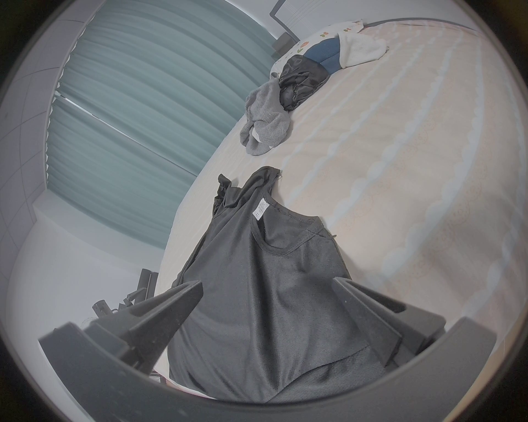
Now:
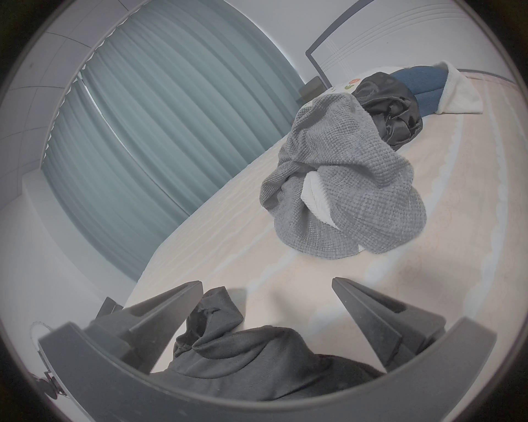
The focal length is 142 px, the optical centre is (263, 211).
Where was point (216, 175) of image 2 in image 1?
[211, 136]
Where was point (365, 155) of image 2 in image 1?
[261, 116]
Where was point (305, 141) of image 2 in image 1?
[250, 112]
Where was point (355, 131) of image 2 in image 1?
[262, 106]
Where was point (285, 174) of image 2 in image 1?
[248, 127]
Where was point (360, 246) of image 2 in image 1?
[269, 146]
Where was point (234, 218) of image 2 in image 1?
[230, 157]
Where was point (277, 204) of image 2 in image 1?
[248, 141]
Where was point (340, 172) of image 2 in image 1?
[259, 122]
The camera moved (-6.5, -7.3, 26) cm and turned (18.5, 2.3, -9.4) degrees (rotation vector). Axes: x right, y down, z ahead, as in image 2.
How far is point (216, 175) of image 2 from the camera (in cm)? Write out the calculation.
Match in image 1: (211, 136)
Lens distortion: too large to triangulate
Estimated depth ≈ 126.1 cm
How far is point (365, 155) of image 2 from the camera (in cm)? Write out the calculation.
Match in image 1: (261, 116)
Lens distortion: too large to triangulate
Estimated depth ≈ 8.8 cm
